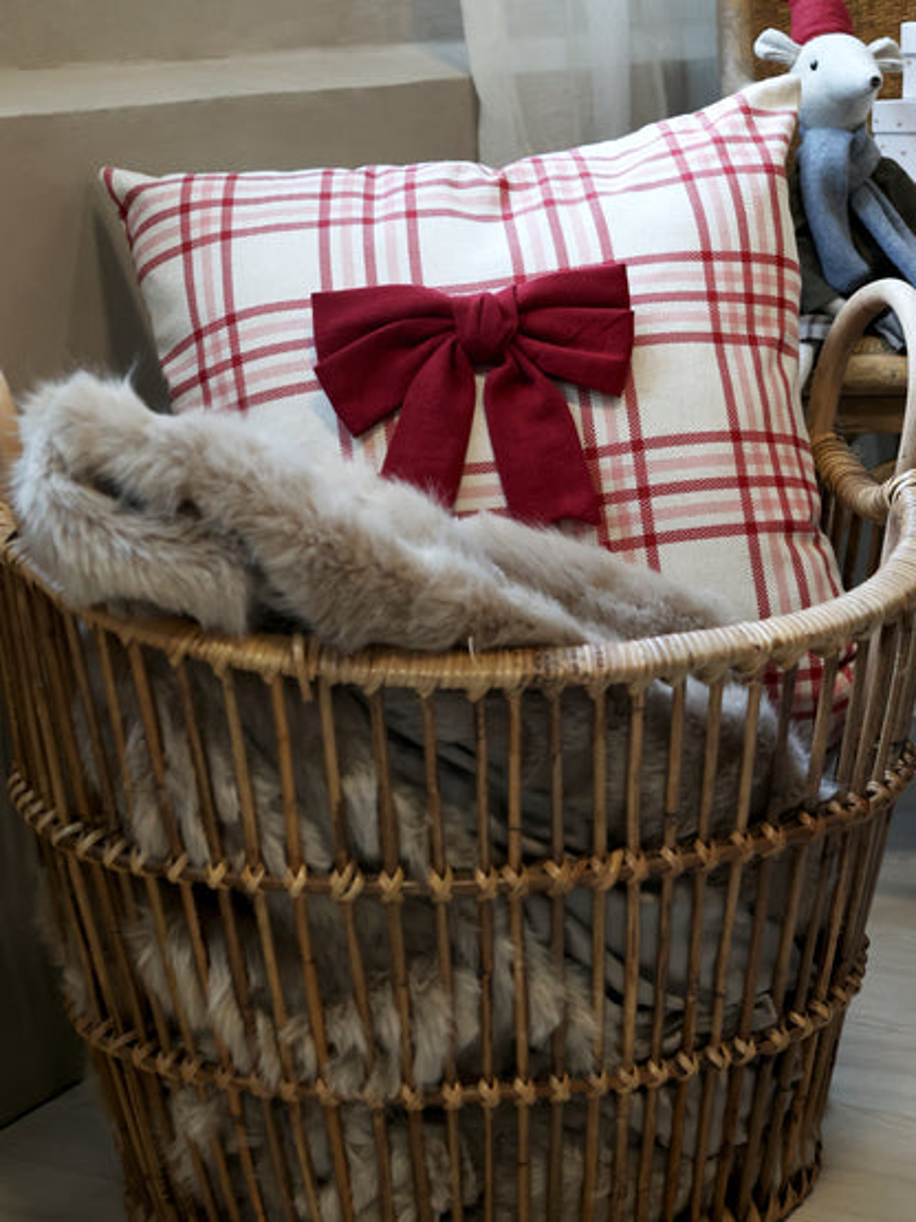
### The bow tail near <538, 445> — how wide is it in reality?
0.06 meters

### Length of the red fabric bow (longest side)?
0.21 meters

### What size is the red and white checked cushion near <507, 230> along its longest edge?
0.50 meters

